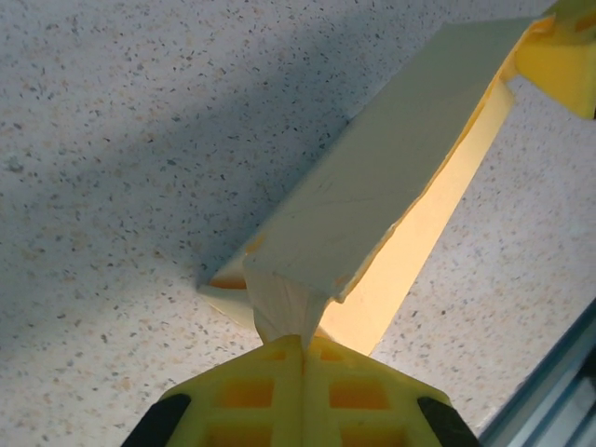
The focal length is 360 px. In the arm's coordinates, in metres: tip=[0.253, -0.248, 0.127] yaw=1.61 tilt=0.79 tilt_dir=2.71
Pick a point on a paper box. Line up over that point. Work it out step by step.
Paper box: at (372, 200)
Going straight down, the gripper lands at: (215, 327)
Offset right in the image ~ 0.019 m
Offset up in the image ~ 0.042 m
Image right, in the arm's axes = (cos(yaw), sin(yaw)) = (cos(1.61), sin(1.61)) = (-0.039, 0.999)
Image up, in the arm's axes = (-sin(yaw), cos(yaw)) = (-0.999, -0.039)
Move = offset right * image right + offset up * image up = 0.019 * (-0.039, 0.999) + 0.042 * (-0.999, -0.039) = (-0.043, 0.017) m
Target = tip + move = (0.253, -0.248) + (-0.043, 0.017) = (0.210, -0.231) m
Distance to move = sqrt((-0.043)**2 + 0.017**2) = 0.046 m
Lined up before the move (within 0.02 m)? 0.046 >= 0.02, so no
